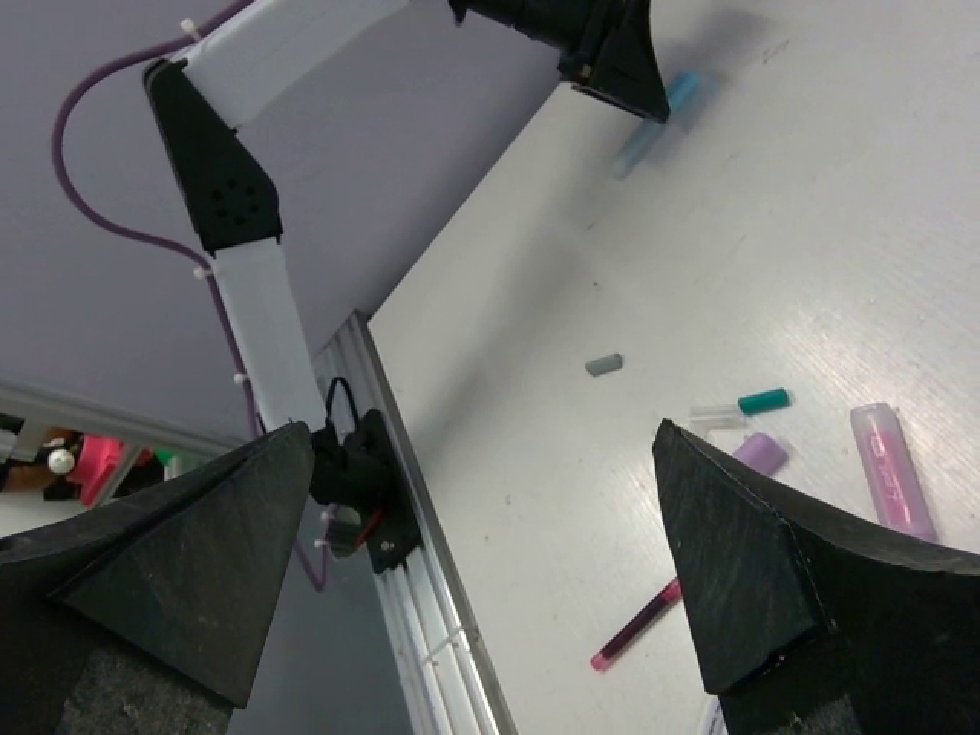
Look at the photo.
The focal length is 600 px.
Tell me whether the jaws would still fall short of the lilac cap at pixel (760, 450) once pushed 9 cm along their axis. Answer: Yes
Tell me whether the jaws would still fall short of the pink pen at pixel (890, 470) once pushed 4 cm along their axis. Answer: Yes
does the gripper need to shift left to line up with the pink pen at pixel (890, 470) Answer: No
